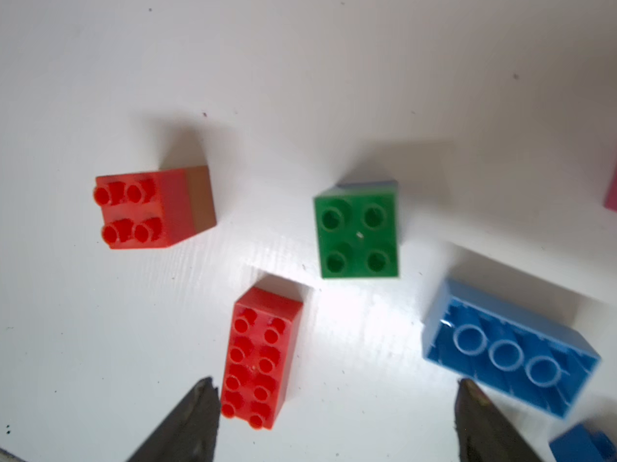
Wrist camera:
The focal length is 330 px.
If this image were rotated 180 degrees, which side of the gripper would the long blue brick at pixel (x=511, y=347) be on, right or left?
1: left
2: right
-> 1
If the long blue brick at pixel (x=511, y=347) tows the long red brick at pixel (x=261, y=357) behind it, which way is the pair heading in the image, right or left?
1: right
2: left
-> 1
